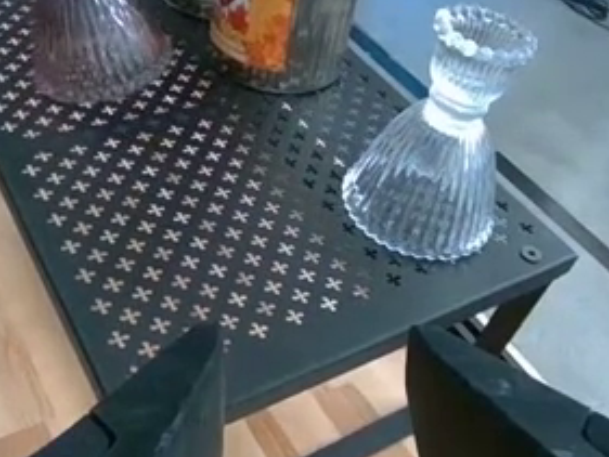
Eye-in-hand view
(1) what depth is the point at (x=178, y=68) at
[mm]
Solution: around 367 millimeters
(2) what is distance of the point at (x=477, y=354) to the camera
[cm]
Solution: around 9.4 centimeters
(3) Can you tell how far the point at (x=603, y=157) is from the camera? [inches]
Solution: around 87.1 inches
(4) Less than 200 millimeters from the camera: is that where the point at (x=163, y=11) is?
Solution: nope
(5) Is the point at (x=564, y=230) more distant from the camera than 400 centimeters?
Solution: nope
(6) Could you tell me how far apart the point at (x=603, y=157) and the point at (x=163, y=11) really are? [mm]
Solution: around 2064 millimeters
